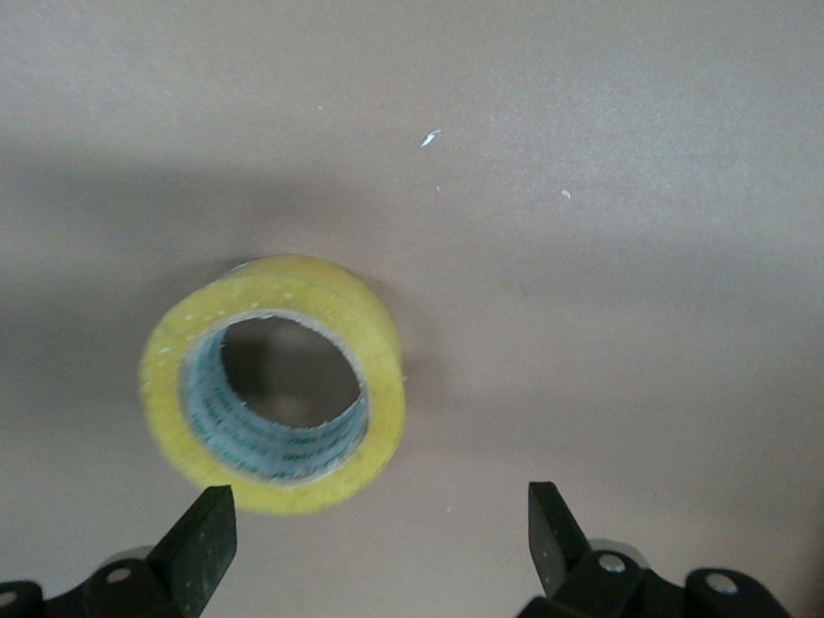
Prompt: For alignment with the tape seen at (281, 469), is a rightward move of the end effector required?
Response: no

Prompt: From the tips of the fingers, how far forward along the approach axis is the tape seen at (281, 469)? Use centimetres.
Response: 6.4cm more.

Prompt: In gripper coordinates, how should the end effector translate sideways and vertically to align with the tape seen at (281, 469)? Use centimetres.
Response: Move 5.0cm left and 2.1cm down.

